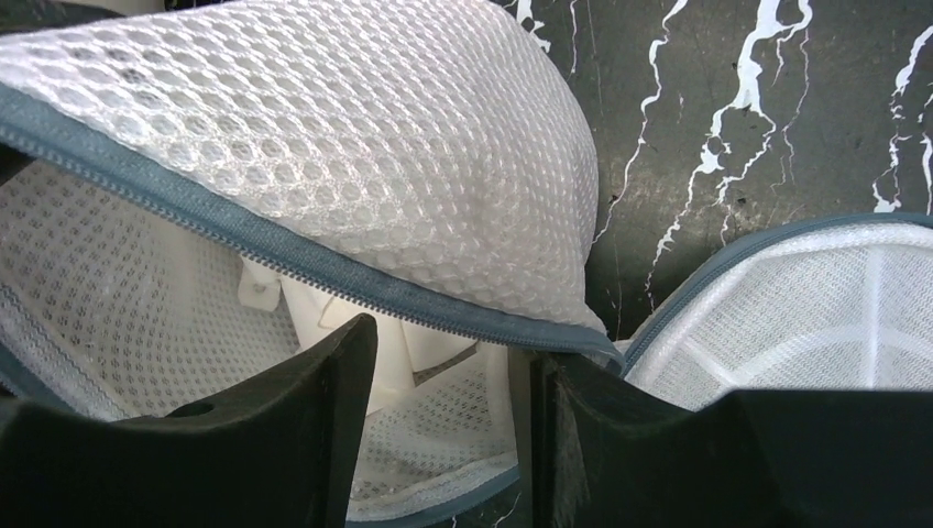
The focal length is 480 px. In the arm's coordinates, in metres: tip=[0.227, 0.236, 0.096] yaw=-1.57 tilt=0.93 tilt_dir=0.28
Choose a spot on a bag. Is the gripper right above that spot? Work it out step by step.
Bag: at (132, 285)
Spot straight below the gripper: (506, 305)
Offset right in the image ≈ -0.079 m
Offset up in the image ≈ 0.013 m
Image right, in the arm's axes = (cos(yaw), sin(yaw)) = (cos(-1.57), sin(-1.57)) = (0.001, -1.000)
Image up, in the arm's axes = (-sin(yaw), cos(yaw)) = (1.000, 0.001)
Move = offset right * image right + offset up * image up = -0.079 * (0.001, -1.000) + 0.013 * (1.000, 0.001) = (0.013, 0.079) m
New position = tip + move = (0.227, 0.236) + (0.013, 0.079) = (0.240, 0.315) m
Distance to move = sqrt(0.013^2 + 0.079^2) = 0.080 m
Lined up (within 0.02 m)? 0.080 >= 0.02, so no
